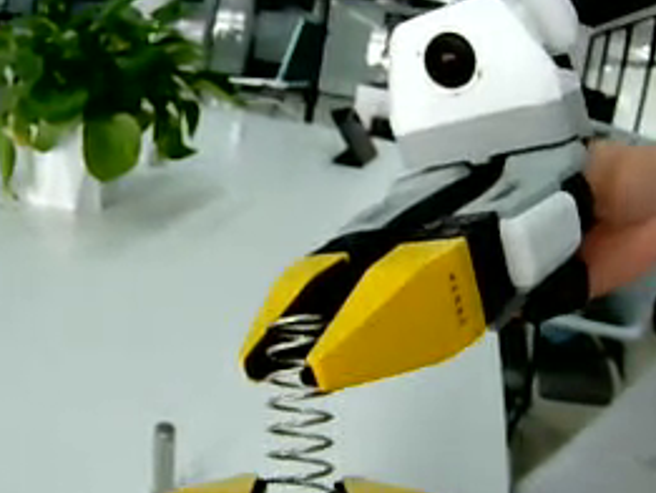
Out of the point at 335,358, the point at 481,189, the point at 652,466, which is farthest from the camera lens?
the point at 652,466

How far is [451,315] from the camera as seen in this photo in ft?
0.401

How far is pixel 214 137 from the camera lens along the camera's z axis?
129.8 cm

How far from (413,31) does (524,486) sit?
303 millimetres

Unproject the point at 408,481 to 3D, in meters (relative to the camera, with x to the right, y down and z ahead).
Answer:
(0.056, 0.156, 0.329)

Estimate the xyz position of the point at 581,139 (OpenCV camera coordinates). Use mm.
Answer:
(98, -41, 185)

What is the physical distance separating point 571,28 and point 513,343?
1046 millimetres

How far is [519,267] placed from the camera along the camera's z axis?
137 mm

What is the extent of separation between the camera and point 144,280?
519 mm

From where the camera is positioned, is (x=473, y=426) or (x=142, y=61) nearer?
(x=473, y=426)

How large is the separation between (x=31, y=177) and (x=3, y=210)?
0.059 metres

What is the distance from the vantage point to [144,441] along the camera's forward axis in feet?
1.027

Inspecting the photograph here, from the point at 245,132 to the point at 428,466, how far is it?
122.0cm

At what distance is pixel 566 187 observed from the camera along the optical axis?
0.156m

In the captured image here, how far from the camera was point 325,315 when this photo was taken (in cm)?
14.1

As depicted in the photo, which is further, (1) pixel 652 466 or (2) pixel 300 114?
(2) pixel 300 114

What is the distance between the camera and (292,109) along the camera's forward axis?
191.2 centimetres
